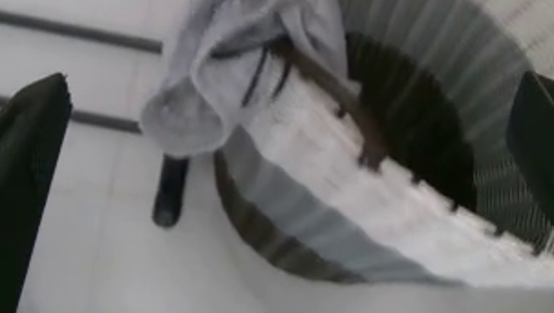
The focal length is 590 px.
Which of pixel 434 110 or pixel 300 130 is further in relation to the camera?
pixel 434 110

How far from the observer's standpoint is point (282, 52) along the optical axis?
424 millimetres

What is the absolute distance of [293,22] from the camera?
0.404 metres

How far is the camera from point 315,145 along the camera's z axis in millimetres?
507

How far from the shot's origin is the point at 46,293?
789mm

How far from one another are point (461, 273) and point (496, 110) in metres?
0.269

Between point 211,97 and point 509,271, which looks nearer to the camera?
point 211,97

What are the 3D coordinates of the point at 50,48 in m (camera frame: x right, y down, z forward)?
(-0.359, -0.170, 0.906)

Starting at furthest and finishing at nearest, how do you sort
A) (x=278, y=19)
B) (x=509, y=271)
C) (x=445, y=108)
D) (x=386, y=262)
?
(x=445, y=108) > (x=386, y=262) > (x=509, y=271) > (x=278, y=19)

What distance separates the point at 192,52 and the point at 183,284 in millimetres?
476

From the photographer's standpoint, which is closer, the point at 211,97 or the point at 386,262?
the point at 211,97

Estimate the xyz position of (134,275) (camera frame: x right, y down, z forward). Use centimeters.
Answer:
(-19.9, 16.2, 82.3)

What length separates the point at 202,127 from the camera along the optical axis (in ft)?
1.636

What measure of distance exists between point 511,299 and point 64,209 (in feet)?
2.220

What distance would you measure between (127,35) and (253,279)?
0.431m

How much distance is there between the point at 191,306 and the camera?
2.713ft

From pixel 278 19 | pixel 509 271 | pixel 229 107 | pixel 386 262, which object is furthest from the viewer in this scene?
pixel 386 262

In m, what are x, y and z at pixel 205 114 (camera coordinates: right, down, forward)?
(-0.060, -0.035, 0.487)

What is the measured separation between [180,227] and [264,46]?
490 mm

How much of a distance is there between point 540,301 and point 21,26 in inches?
35.94

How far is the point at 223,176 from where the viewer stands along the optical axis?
0.807 metres

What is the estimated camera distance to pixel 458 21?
2.395ft

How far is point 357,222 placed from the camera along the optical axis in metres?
0.581
